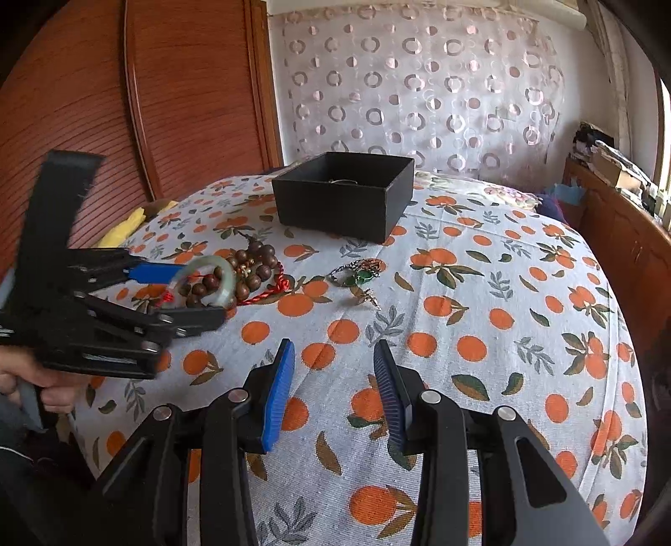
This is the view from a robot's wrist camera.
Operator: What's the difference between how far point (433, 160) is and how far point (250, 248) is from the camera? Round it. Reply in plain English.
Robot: The depth of point (433, 160) exceeds that of point (250, 248) by 157 cm.
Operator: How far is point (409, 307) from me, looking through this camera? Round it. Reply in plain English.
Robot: Relative to the camera, point (409, 307) sits at a depth of 18 cm.
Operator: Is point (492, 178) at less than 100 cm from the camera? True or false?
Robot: false
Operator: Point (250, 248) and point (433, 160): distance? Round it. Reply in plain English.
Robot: From point (250, 248) to point (433, 160) it is 203 cm.
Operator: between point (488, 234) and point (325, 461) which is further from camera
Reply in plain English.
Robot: In this photo, of point (488, 234) and point (325, 461), the more distant one is point (488, 234).
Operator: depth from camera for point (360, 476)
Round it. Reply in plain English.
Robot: From the look of it, point (360, 476) is 10 cm from the camera.
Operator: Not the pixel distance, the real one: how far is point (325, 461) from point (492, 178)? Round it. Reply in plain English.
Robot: Measured in 3D, the distance from point (325, 461) to point (492, 178) is 220 cm.
